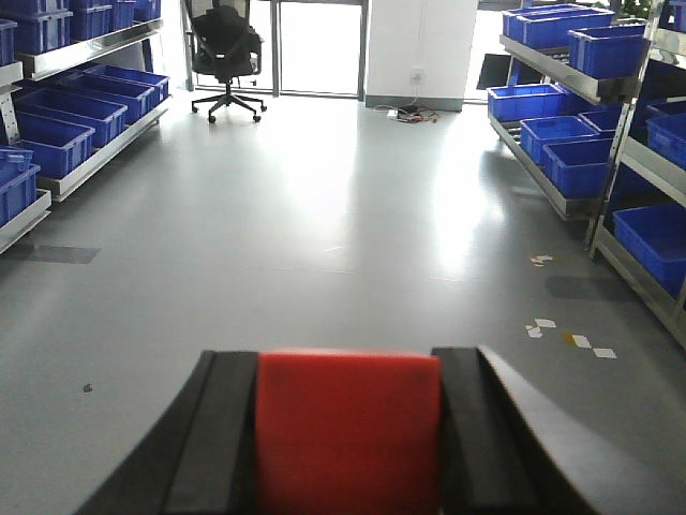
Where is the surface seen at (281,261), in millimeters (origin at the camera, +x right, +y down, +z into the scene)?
(-254, 94, 2249)

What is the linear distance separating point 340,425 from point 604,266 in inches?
97.94

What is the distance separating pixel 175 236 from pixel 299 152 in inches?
54.43

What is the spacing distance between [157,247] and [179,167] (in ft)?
3.35

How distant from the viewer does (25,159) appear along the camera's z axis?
80.16 inches

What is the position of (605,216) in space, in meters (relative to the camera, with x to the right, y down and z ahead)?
(1.118, -0.097, 2.255)

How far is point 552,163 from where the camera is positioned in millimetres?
2539

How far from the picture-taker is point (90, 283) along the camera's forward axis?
204.1 cm

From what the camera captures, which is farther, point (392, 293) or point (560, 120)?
point (560, 120)

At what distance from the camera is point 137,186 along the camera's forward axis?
2924 millimetres

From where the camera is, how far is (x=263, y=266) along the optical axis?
220.6 cm

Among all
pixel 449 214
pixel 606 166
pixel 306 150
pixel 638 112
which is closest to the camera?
pixel 638 112

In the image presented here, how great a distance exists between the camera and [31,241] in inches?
90.96

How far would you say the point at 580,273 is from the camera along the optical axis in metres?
2.25

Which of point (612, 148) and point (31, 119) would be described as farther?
point (31, 119)

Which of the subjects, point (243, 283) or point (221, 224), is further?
point (221, 224)

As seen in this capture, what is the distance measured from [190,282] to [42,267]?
1.986 ft

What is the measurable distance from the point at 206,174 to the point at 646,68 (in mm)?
2270

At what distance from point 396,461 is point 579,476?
0.104 feet

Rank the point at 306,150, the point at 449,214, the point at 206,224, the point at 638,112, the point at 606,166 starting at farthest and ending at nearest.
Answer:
the point at 306,150, the point at 449,214, the point at 206,224, the point at 606,166, the point at 638,112

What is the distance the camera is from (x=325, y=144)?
377.6cm

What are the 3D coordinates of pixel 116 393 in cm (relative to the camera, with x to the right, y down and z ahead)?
(-64.7, 44.4, 153.5)

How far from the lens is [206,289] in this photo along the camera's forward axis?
6.673 ft
